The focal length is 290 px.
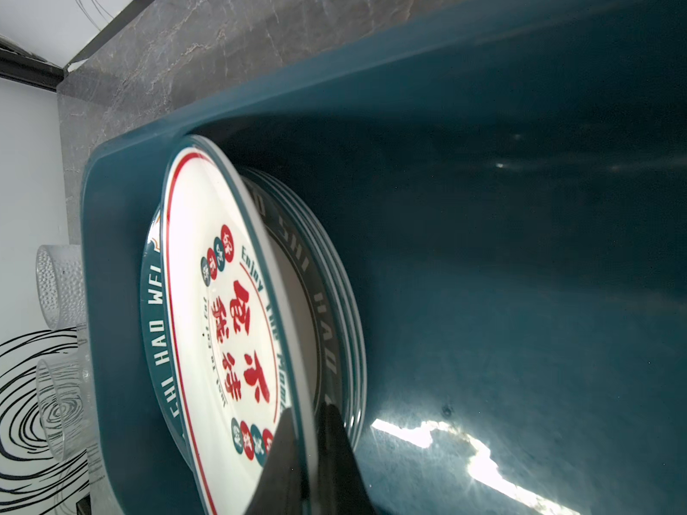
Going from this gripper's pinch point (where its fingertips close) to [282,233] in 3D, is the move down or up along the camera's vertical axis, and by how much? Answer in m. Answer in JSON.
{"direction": "up", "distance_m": 0.060}

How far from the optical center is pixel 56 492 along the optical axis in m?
0.48

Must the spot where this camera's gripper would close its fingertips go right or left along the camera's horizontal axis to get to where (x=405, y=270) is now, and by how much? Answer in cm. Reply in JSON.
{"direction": "right", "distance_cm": 4.2}

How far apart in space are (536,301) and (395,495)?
0.12 meters

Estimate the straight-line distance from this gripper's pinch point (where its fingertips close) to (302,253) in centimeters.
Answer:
6.2

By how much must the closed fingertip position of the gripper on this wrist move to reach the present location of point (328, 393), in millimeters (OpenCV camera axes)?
(6, 5, 30)

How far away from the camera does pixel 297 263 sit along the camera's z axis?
127mm

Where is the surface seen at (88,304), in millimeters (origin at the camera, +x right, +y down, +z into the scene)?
(-195, 34, 196)

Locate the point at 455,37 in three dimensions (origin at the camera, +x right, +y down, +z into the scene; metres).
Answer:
(0.023, -0.043, 0.063)

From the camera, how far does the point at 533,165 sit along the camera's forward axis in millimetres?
117

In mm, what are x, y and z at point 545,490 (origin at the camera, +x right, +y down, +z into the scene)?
(79, 87, 126)

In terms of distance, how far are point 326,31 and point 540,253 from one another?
0.488 ft

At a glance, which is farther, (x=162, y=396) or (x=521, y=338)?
(x=162, y=396)

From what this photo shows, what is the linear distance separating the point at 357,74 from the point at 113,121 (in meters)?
0.36

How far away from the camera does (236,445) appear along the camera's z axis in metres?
0.17

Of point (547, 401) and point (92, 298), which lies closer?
point (547, 401)

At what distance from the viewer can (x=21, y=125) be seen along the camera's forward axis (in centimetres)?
39.7

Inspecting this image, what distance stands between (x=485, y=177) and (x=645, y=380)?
0.270ft

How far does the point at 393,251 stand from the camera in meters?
0.15

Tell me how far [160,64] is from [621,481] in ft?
1.25

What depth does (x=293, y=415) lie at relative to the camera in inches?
2.87

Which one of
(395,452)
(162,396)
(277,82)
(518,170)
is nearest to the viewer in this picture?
(277,82)

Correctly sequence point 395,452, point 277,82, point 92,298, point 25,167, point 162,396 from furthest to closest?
point 25,167
point 162,396
point 92,298
point 395,452
point 277,82

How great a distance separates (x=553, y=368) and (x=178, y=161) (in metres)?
0.19

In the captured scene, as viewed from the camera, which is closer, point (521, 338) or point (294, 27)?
point (521, 338)

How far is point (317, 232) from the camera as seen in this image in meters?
0.13

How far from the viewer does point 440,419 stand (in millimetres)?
144
